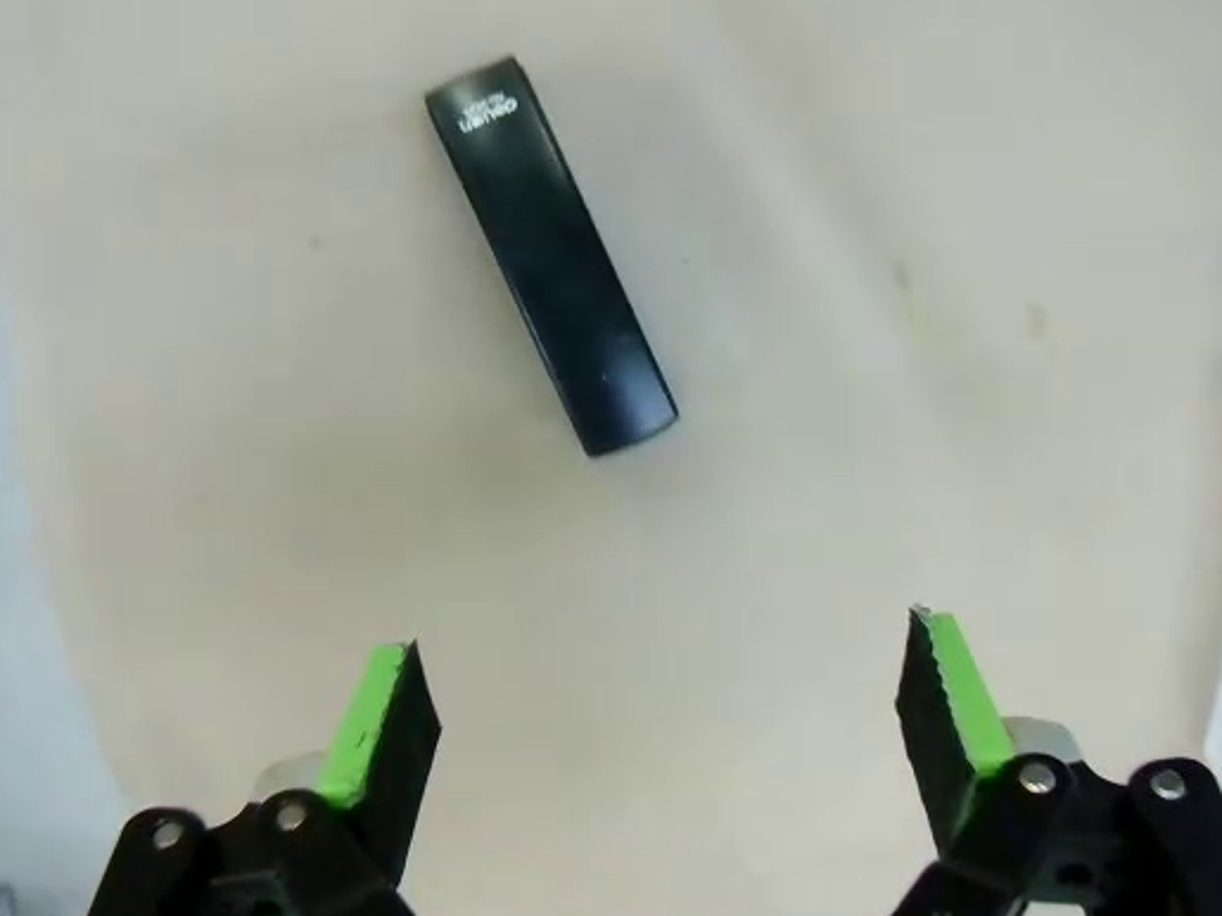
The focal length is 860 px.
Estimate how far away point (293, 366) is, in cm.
26.4
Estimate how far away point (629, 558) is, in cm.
29.3
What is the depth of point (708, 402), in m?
0.294
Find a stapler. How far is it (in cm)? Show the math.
Position in the image: (549, 259)
Edges: (506, 279), (599, 236)
Size in the image = sqrt((599 - 506)**2 + (279 - 236)**2) = 102 px
Actual size ~ 3.1 cm
Distance = focal length * actual size / size in the image = 860 * 3.1 / 102 = 26.1 cm
